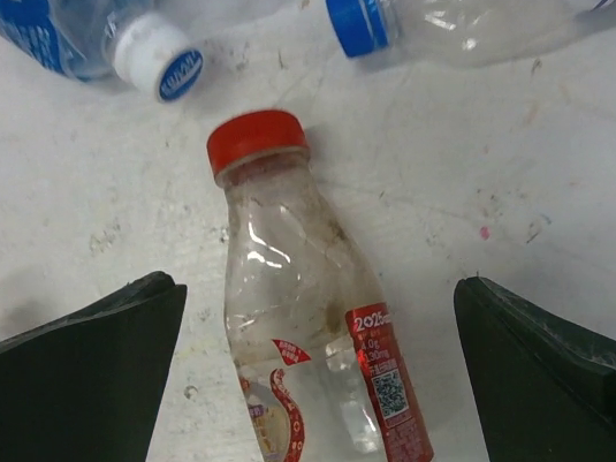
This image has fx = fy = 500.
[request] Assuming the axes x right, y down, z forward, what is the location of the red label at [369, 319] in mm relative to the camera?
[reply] (14, 33, 169)
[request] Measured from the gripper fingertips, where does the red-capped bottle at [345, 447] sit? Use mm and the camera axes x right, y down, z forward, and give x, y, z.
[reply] (9, 55, 12)
